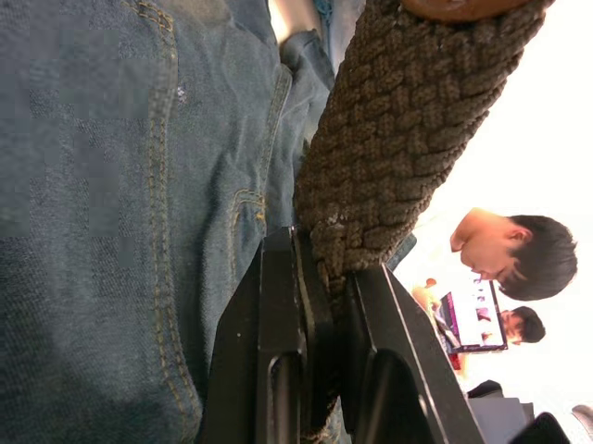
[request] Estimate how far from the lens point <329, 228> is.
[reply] 7.2 centimeters
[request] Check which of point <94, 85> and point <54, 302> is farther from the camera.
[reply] point <94, 85>
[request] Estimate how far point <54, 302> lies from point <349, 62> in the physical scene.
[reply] 10.2 centimeters
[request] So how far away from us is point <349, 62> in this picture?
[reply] 7.5 centimeters
